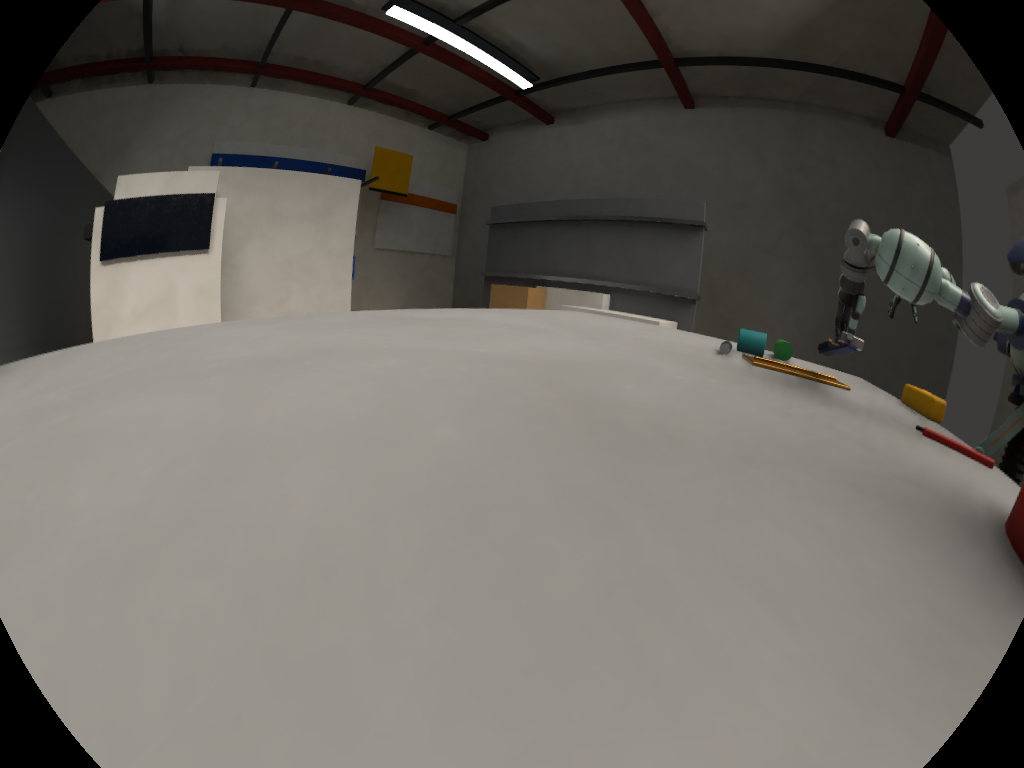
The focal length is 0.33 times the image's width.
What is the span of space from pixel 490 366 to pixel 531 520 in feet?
0.858

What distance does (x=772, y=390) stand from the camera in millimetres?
422

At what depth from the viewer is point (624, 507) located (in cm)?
14.2

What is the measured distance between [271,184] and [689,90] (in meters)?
6.090

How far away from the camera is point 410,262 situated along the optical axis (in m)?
6.718

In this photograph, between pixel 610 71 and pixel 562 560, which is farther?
pixel 610 71

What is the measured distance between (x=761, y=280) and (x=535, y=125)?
5.265 metres

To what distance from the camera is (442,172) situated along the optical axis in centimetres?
656.2

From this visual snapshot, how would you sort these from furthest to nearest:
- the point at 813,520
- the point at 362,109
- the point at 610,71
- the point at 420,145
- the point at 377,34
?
the point at 420,145 → the point at 362,109 → the point at 610,71 → the point at 377,34 → the point at 813,520

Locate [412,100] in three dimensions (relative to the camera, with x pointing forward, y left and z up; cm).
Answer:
(486.4, 197.2, 561.9)

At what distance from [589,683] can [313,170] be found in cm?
675.7

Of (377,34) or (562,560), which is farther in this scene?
(377,34)

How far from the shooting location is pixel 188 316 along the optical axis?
1654mm

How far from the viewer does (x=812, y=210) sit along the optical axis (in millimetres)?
2994

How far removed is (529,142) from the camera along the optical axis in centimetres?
576.9

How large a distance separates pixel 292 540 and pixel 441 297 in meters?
7.971

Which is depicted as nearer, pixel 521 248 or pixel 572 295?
pixel 572 295

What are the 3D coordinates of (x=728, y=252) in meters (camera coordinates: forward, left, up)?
(4.014, -3.176, 1.929)

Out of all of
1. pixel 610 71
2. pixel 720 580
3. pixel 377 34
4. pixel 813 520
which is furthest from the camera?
pixel 610 71

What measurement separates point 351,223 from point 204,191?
76.87 inches

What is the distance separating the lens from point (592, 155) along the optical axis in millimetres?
5028

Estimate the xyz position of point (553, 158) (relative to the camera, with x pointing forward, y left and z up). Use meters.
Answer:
(5.525, -0.802, 4.359)

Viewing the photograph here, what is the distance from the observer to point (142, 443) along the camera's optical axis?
116 millimetres
